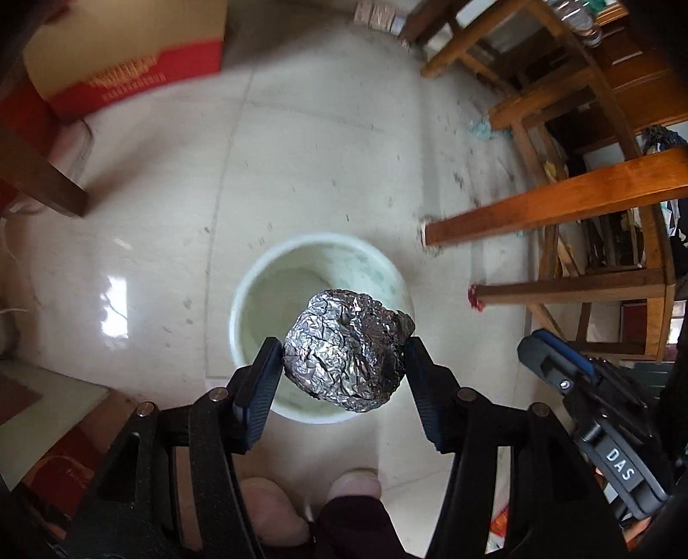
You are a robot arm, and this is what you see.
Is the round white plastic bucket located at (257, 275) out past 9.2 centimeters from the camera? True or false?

true

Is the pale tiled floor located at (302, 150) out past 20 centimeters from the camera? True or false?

true

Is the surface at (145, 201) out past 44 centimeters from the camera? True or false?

false

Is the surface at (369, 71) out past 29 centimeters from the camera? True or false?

true

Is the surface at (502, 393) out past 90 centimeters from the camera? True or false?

false

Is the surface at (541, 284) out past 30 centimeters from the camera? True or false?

true

